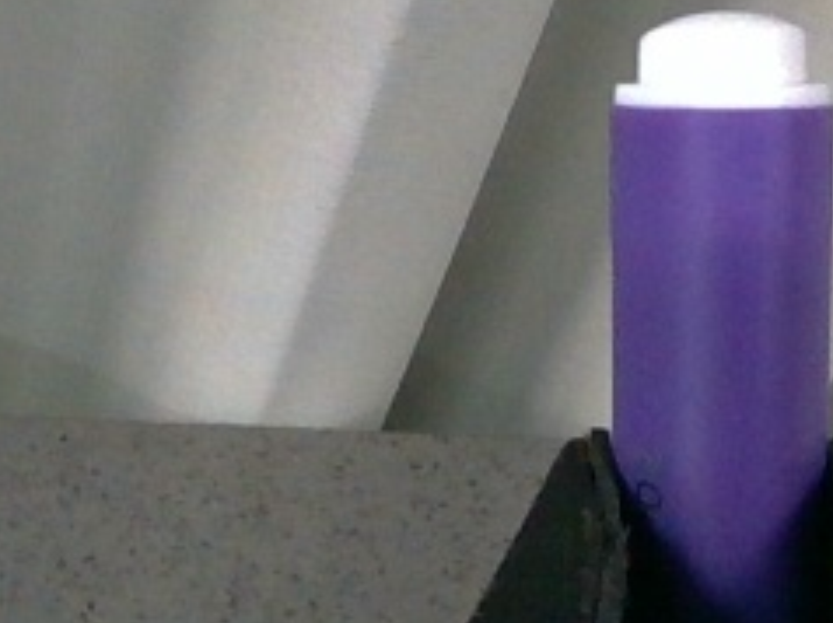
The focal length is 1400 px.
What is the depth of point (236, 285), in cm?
38.3
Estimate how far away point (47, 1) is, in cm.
35.5
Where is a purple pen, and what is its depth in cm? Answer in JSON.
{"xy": [722, 138], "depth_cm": 8.7}
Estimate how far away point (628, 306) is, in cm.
9.2
